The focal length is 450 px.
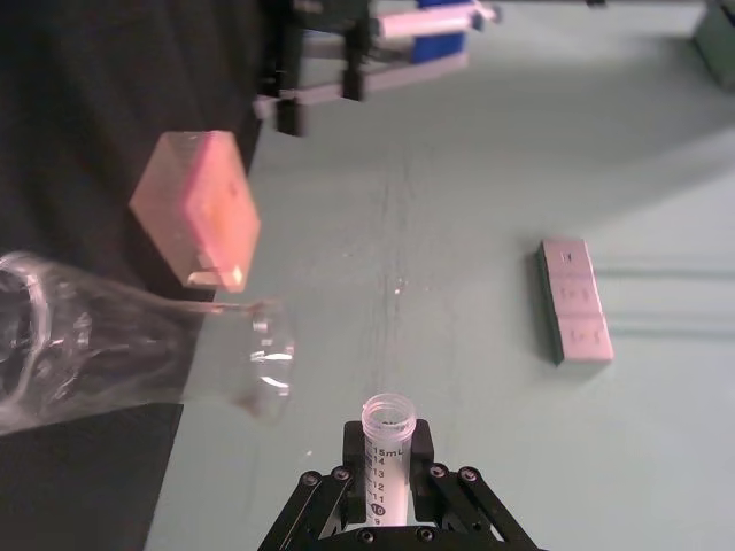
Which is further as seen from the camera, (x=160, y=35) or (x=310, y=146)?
(x=310, y=146)

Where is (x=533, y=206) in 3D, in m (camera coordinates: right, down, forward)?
(0.365, -0.154, 0.984)

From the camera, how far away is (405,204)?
986 millimetres

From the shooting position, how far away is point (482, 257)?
0.916 m

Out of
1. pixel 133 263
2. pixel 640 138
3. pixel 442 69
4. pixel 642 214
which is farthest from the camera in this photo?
pixel 640 138

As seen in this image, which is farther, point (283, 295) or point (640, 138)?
point (640, 138)

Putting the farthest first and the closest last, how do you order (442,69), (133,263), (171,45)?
(442,69) → (171,45) → (133,263)

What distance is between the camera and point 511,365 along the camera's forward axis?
798 millimetres

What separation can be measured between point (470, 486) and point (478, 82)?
1245 mm

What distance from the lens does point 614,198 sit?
99.2cm

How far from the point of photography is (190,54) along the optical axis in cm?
39.9

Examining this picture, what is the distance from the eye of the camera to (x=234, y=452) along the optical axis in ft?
2.403

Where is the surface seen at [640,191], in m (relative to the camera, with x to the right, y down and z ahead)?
(0.612, -0.191, 1.001)

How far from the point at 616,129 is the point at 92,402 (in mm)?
1256

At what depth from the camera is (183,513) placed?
690 millimetres

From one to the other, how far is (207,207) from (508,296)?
0.671m

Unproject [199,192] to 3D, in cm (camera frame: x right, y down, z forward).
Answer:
(-12.0, -6.1, 32.5)

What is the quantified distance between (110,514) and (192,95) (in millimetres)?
347

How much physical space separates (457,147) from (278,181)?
1.411ft

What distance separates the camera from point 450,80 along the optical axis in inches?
47.37

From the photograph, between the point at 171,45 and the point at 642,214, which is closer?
the point at 171,45

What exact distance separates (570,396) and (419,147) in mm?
638

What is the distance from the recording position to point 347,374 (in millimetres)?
796
